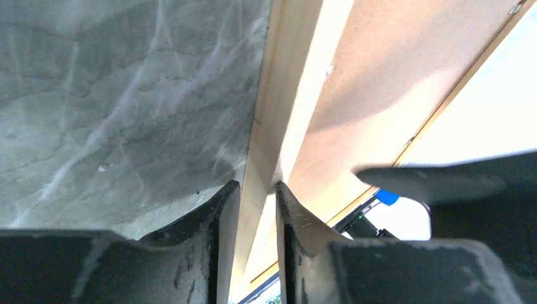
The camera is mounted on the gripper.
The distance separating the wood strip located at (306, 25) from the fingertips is 0.089 m.
